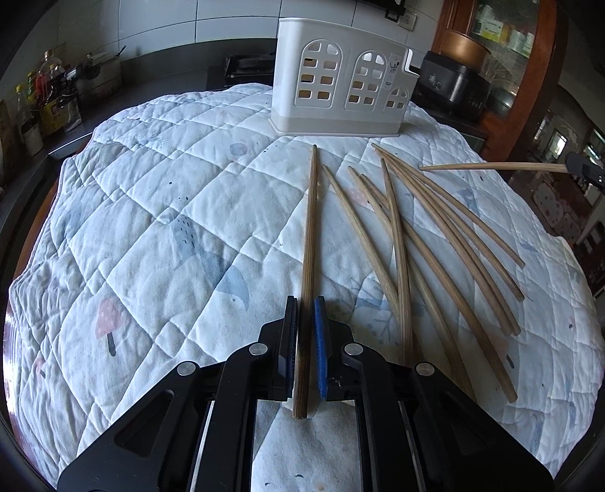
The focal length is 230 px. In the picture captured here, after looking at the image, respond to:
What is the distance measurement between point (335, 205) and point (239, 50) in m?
0.908

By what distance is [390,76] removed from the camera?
0.719 feet

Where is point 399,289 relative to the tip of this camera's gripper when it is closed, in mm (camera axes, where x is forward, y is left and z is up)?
(8, -60, 7)

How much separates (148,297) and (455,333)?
0.200 m

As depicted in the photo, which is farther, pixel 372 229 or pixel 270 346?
pixel 372 229

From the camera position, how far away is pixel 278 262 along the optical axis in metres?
0.144

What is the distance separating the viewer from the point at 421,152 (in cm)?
29.1

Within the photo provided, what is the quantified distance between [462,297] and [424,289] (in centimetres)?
3.5

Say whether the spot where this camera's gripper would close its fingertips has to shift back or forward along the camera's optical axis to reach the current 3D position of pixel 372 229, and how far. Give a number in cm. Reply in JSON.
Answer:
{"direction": "forward", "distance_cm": 4.4}

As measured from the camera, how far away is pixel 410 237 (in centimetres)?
17.2

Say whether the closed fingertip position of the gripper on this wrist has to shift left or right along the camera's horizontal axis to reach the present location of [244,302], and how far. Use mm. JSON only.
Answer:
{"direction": "left", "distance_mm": 34}

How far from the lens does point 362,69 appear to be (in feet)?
0.671

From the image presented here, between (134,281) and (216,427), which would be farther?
(134,281)

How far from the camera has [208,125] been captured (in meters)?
0.258

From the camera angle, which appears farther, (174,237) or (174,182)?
(174,182)

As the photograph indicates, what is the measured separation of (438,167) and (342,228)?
0.189 meters

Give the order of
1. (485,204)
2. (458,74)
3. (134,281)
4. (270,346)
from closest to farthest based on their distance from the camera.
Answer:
(270,346), (134,281), (485,204), (458,74)

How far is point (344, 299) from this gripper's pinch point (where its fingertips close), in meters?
0.024

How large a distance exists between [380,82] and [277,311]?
27.7 cm

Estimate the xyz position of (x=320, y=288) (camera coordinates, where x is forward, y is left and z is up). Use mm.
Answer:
(137, -9, -26)

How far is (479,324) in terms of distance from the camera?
0.416 feet

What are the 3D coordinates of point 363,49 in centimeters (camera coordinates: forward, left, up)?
(18.2, -6.4, 21.3)

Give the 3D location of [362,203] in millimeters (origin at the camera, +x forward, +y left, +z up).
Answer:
(192, -49, 36)

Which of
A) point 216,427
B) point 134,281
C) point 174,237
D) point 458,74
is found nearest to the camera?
point 216,427

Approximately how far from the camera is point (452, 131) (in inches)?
15.60

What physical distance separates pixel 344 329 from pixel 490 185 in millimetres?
367

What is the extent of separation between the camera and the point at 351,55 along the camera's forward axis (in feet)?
0.614
